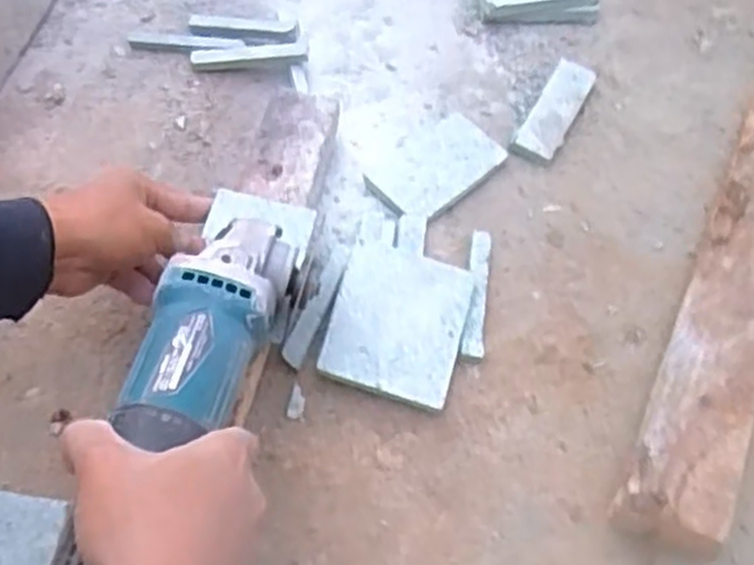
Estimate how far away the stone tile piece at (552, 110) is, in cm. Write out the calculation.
Endpoints: (578, 64), (528, 158)
Actual size ≈ 8.5 cm
Size in the image = √((578 − 528)² + (158 − 64)²) = 106 px
Focal length ≈ 840 px
Depth = focal length × actual size ÷ size in the image = 840 × 8.5 ÷ 106 = 67.4 cm
